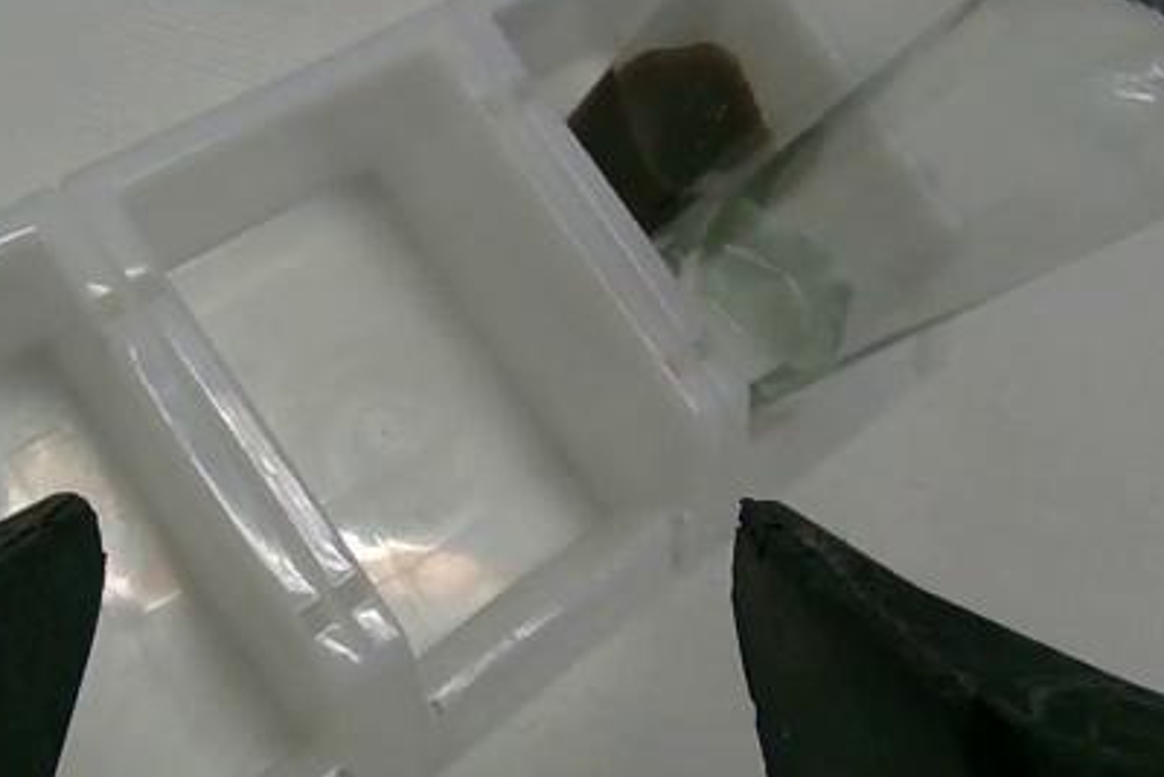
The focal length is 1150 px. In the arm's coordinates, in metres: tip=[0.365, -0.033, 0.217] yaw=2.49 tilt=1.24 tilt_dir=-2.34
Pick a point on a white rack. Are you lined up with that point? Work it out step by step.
White rack: at (272, 560)
Where the gripper would land if it went straight down: (212, 672)
Error right in the image ≈ 0.003 m
Error up in the image ≈ 0.019 m
Image right, in the arm's axes = (cos(yaw), sin(yaw)) = (cos(2.49), sin(2.49)) = (-0.795, 0.606)
Image up, in the arm's axes = (-sin(yaw), cos(yaw)) = (-0.606, -0.795)
Move = error right × image right + error up × image up = 0.003 × (-0.795, 0.606) + 0.019 × (-0.606, -0.795) = (-0.014, -0.013) m
Goal = tip + move = (0.365, -0.033) + (-0.014, -0.013) = (0.351, -0.046) m
Distance to move = √((-0.014)² + (-0.013)²) = 0.019 m
Lined up (within 0.02 m)? 0.019 < 0.02, so yes
